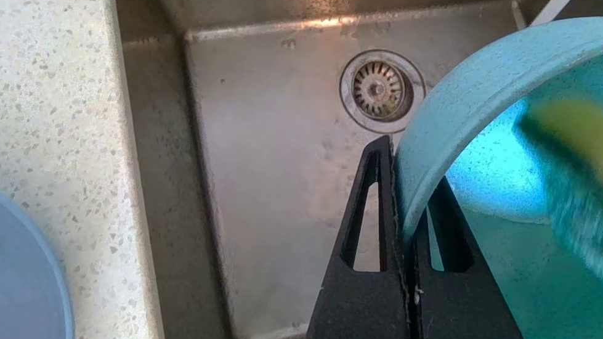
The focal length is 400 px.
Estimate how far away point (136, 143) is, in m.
0.255
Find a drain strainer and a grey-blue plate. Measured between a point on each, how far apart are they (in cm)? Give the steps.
Drain strainer: at (383, 92), depth ≈ 50.3 cm
Grey-blue plate: at (13, 288), depth ≈ 20.1 cm
Difference in the image plane ≈ 25.9 cm
Depth difference = 50.3 − 20.1 = 30.2 cm
Distance = √(difference in the image plane² + depth difference²) = √(25.9² + 30.2²) = 39.8 cm
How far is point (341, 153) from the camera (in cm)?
48.6
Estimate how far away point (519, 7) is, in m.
0.532
